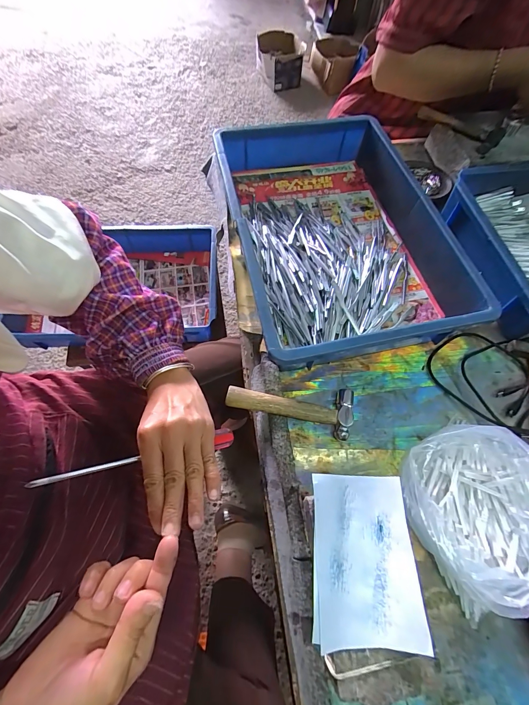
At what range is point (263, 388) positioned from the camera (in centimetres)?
38.9

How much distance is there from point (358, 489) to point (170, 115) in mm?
1837

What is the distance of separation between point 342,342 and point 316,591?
0.238 meters

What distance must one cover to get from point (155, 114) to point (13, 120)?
24.46 inches

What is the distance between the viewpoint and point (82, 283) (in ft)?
0.980

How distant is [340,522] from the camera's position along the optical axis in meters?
0.294

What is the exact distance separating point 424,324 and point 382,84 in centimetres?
57.1

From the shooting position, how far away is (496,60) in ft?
1.704

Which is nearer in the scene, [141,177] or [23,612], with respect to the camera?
[23,612]

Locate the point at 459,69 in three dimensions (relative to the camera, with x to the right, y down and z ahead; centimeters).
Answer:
(34.7, -50.2, 54.1)

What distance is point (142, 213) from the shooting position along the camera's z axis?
1.246 metres

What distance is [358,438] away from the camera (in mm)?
367

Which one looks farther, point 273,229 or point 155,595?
point 273,229

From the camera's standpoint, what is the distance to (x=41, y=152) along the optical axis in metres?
1.311

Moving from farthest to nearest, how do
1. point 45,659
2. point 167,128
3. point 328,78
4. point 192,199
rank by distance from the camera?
1. point 328,78
2. point 167,128
3. point 192,199
4. point 45,659

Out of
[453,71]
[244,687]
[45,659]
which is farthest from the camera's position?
[453,71]

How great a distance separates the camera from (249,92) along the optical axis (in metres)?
1.624

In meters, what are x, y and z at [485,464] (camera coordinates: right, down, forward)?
(0.235, 0.119, 0.323)

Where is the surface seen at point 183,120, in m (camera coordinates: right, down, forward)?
(-0.400, -1.146, 1.501)

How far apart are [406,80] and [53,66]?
193.7 cm

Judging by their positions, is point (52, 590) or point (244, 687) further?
point (244, 687)

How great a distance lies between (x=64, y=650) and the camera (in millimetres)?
223

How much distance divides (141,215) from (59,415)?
1119 mm
